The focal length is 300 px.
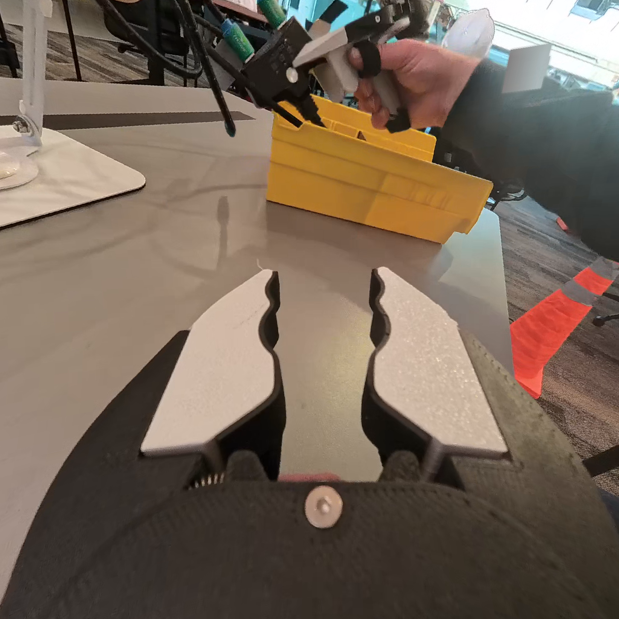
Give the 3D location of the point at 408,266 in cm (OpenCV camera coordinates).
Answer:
(12.1, -5.2, 36.1)

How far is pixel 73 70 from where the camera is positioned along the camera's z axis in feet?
9.07

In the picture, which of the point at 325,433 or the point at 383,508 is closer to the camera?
the point at 383,508

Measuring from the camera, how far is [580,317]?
1120mm

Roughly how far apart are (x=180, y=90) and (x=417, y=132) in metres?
0.53

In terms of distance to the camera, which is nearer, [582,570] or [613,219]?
[582,570]

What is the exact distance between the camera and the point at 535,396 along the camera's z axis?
123.4 centimetres

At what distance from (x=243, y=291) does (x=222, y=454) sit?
58 mm

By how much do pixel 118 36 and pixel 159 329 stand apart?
120.14 inches

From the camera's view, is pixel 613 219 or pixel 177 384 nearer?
pixel 177 384

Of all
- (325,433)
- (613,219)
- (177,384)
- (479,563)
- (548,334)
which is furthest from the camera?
(548,334)

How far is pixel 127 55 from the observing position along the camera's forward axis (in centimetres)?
375.5

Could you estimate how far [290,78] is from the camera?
32.6 centimetres

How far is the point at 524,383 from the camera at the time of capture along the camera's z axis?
49.93 inches

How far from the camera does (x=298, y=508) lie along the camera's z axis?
51 mm

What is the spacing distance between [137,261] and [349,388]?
0.635 ft

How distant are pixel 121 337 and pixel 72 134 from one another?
1.110 feet

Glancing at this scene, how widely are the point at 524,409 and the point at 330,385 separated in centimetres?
15.1

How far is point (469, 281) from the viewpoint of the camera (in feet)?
1.23

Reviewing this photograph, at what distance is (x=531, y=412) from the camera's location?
6.6 centimetres

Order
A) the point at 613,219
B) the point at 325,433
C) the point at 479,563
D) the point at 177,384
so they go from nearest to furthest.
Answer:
the point at 479,563 → the point at 177,384 → the point at 325,433 → the point at 613,219

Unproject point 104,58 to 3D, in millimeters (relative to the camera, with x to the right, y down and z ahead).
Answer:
(-2276, -2815, 3402)

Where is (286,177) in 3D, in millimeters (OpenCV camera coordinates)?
(-26, -158, 358)
